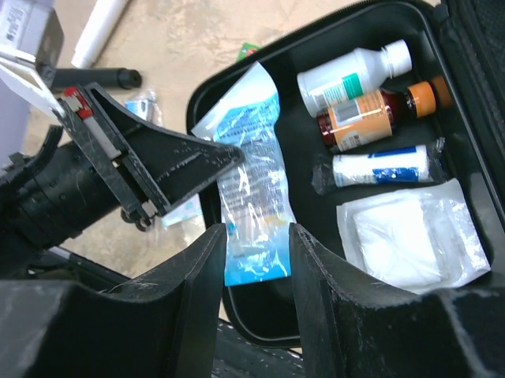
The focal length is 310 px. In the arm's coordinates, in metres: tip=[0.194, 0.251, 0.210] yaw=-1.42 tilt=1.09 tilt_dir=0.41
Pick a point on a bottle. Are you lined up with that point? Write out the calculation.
Bottle: pixel (349, 76)
Going straight down, the gripper lands at: (339, 237)
Gap right in the picture ≈ 0.027 m
Gap up in the picture ≈ 0.143 m
Picture right, in the arm's axes = (cos(yaw), sin(yaw)) = (cos(-1.42), sin(-1.42)) = (0.150, -0.989)
Picture up, in the arm's axes = (-sin(yaw), cos(yaw)) = (0.989, 0.150)
Move = gap right × picture right + gap up × picture up = 0.027 × (0.150, -0.989) + 0.143 × (0.989, 0.150) = (0.145, -0.005) m
Target = tip + move = (0.194, 0.251) + (0.145, -0.005) = (0.339, 0.246) m
Distance to move = √(0.145² + (-0.005)²) = 0.145 m
Lined up (within 0.02 m)? 0.145 ≥ 0.02, so no
